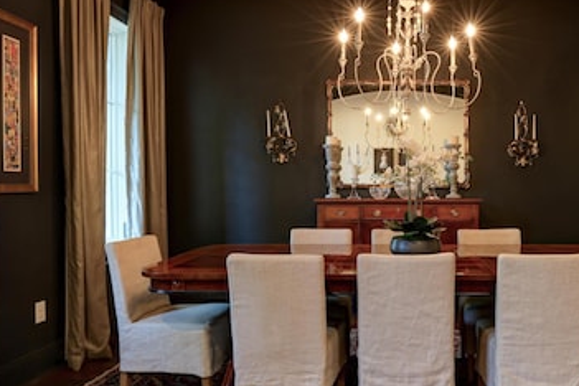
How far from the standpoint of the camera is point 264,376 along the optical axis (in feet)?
7.63

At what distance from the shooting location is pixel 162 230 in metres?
4.59

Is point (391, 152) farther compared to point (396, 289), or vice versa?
point (391, 152)

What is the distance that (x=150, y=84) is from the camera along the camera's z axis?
4.55 metres

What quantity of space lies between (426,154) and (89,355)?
9.55ft

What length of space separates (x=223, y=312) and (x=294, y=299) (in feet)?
2.38

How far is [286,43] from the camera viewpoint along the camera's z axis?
4.84 metres

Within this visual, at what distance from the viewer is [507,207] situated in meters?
4.49

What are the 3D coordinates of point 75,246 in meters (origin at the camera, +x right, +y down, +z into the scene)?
(-1.27, 0.33, 3.54)

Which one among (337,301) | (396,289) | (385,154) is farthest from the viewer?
(385,154)

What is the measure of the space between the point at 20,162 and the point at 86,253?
67cm

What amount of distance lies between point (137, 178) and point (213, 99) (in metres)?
1.08

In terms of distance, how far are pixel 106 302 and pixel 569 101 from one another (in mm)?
3983

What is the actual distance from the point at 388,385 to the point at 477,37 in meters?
3.41

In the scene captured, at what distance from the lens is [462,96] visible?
4.56 m

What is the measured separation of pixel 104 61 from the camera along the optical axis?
3.83 metres

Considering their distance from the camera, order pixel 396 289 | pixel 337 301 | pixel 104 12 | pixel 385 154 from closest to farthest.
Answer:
pixel 396 289 < pixel 337 301 < pixel 104 12 < pixel 385 154

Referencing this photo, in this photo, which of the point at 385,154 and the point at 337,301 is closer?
the point at 337,301

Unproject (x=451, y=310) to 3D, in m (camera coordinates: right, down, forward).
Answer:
(0.65, 0.48, 2.09)

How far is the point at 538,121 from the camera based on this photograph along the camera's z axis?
14.6ft

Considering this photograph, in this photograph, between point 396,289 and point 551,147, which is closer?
point 396,289

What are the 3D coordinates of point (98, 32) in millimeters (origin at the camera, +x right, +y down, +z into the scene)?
(-1208, -1044, 3787)

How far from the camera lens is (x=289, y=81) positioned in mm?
4850
